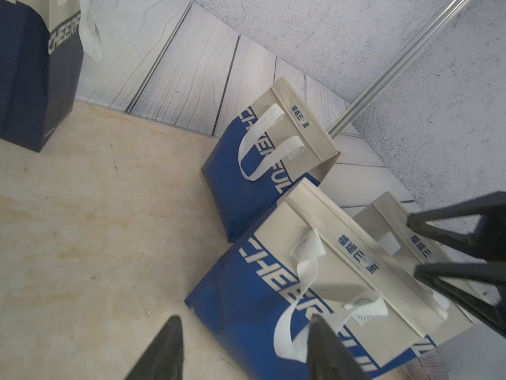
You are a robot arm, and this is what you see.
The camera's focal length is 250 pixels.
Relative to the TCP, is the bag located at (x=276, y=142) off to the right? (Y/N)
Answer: Y
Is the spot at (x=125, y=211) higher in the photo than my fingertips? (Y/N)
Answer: Y
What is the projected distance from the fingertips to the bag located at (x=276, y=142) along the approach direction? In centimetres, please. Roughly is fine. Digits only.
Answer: 35
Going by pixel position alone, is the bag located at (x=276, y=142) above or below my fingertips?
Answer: above
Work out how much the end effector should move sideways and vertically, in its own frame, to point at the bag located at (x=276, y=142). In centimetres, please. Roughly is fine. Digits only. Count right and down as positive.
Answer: (7, 6)
